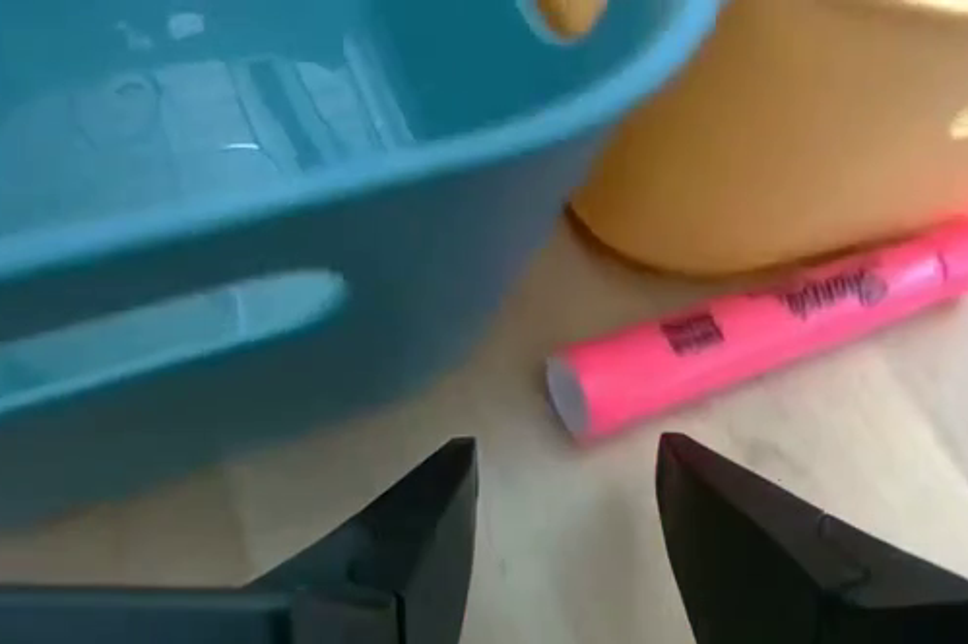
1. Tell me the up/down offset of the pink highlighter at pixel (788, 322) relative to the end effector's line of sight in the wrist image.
Should be 0.017 metres up.
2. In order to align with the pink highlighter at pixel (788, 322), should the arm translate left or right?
Pretty sure it's right.
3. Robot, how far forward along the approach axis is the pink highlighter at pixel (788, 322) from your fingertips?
I'd say 0.024 metres.
